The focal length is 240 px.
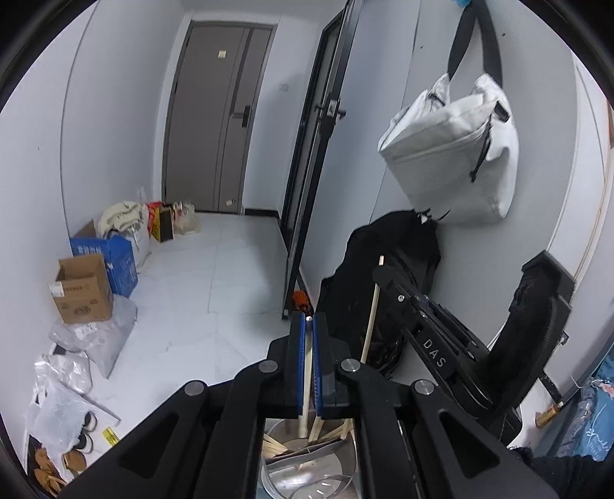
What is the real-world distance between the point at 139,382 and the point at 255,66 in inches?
96.19

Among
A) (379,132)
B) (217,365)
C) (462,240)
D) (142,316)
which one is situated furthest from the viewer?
(142,316)

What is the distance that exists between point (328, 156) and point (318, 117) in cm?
38.0

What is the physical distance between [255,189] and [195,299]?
4.697ft

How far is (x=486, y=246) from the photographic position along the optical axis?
0.34 m

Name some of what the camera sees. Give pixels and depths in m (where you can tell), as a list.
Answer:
- grey door (218,115): 1.768 m
- pale chopstick (306,388)
- grey bag (452,154): 0.234 m
- steel utensil holder (307,472)

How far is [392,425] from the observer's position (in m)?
0.05

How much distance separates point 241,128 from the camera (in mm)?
1888

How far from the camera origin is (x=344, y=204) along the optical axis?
3.130 feet

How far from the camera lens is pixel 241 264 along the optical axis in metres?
1.55

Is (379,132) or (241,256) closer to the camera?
(379,132)

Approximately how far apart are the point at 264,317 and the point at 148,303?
0.63m

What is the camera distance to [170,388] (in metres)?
0.69

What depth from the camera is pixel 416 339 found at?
4.75 inches

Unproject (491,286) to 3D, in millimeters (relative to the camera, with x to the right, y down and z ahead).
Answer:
(329, 44, 323)

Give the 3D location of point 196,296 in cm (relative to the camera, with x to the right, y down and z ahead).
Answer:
(-59.8, 19.0, 117.7)

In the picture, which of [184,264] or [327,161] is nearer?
[327,161]

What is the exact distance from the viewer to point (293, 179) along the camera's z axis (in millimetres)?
2055
